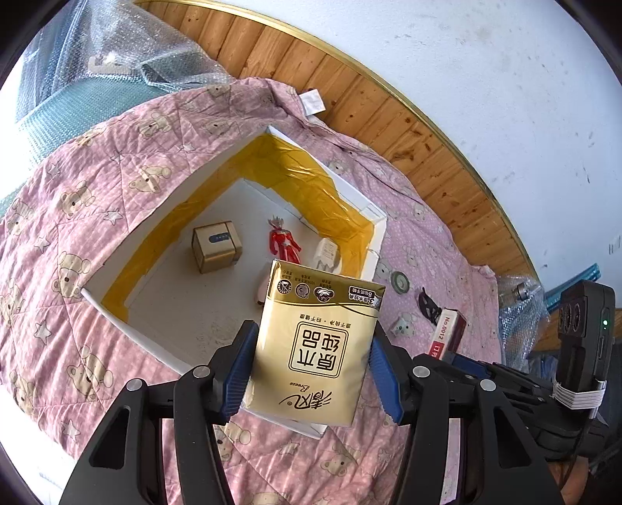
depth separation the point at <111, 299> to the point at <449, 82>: 20.1 centimetres
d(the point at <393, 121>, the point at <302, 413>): 62.5 centimetres
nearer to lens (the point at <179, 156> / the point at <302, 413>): the point at <302, 413>
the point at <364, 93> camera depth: 46.4 centimetres
